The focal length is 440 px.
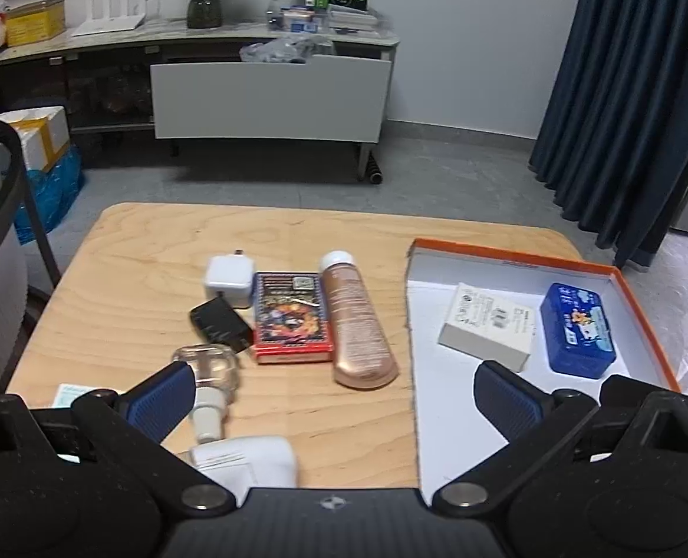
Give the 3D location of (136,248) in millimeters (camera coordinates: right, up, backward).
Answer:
(-214, 30, -418)

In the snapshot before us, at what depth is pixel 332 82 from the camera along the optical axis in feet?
3.370

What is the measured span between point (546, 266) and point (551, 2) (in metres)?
1.475

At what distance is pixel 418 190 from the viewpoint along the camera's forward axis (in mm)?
1380

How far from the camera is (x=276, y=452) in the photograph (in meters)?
0.229

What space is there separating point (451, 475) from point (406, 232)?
0.285 metres

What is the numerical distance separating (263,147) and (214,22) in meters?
0.492

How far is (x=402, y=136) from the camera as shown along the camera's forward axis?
1672 mm

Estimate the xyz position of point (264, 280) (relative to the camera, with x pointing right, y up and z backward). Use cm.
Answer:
(-6.9, -0.1, -37.7)

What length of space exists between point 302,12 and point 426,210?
0.704 meters

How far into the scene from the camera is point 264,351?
0.322m

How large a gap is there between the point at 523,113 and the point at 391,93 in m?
0.573

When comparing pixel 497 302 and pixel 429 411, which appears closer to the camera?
pixel 429 411

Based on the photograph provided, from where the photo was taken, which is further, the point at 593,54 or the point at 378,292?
the point at 593,54

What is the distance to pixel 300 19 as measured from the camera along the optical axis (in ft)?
3.497

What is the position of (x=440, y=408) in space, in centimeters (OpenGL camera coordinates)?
(7.3, -9.8, -31.7)

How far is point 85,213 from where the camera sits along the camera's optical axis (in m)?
1.084

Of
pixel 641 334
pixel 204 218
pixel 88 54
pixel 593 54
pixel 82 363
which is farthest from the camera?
pixel 593 54

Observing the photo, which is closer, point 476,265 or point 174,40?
point 476,265

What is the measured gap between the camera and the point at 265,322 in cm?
34.0

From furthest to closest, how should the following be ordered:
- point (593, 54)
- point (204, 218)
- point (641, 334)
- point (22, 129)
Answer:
point (593, 54) > point (22, 129) > point (204, 218) > point (641, 334)

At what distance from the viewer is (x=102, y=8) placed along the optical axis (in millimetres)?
1092

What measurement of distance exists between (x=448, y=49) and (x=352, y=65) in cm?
64.2
